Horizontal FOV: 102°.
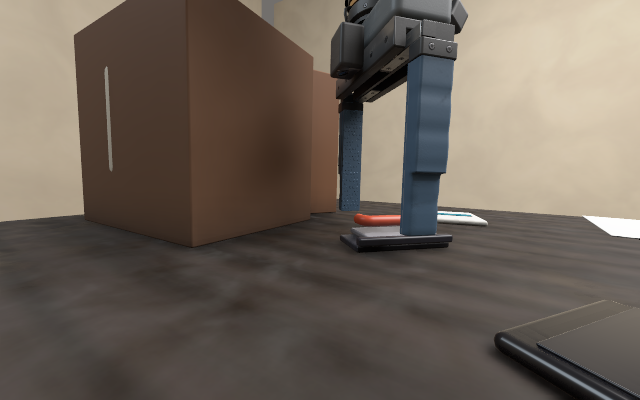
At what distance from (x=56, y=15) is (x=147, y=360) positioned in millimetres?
2085

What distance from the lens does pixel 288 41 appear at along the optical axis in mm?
301

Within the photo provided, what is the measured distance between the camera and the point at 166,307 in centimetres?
12.0

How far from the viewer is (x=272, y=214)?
0.297 meters

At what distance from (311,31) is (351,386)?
2954mm

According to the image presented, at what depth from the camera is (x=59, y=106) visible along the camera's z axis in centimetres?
138.8

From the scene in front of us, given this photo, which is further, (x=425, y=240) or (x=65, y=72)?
(x=65, y=72)

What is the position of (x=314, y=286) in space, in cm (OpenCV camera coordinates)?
(-0.3, 4.9, 14.7)

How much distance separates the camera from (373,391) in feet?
0.249

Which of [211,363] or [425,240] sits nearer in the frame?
[211,363]

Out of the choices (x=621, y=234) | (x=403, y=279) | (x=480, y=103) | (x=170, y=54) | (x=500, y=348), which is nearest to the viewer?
(x=500, y=348)

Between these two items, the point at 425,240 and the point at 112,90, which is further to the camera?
the point at 112,90

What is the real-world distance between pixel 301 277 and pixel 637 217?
227.9cm

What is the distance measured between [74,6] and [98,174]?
1854 millimetres

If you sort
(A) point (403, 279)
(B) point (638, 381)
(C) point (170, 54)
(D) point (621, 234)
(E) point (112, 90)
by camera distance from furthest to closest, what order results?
(D) point (621, 234)
(E) point (112, 90)
(C) point (170, 54)
(A) point (403, 279)
(B) point (638, 381)

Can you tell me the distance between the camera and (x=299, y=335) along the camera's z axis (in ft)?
0.334

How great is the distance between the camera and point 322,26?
96.33 inches

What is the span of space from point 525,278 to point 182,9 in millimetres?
308

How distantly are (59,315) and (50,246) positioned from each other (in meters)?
0.147

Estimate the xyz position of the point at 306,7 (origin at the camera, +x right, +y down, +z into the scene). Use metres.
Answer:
(-0.130, -1.857, 2.520)

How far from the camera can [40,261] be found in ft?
0.579

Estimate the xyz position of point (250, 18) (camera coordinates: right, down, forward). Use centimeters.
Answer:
(-6.7, -17.4, 25.1)

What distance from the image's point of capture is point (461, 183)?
6.392ft
